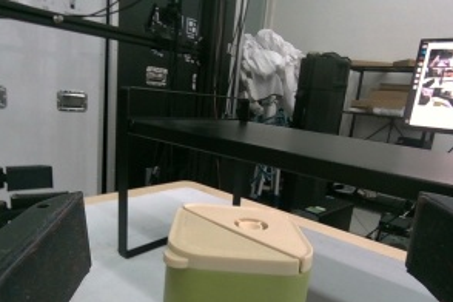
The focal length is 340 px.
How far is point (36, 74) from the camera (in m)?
1.600
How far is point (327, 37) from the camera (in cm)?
311.1
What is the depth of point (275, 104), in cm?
247.6
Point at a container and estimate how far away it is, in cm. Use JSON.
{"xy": [236, 301], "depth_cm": 12.4}
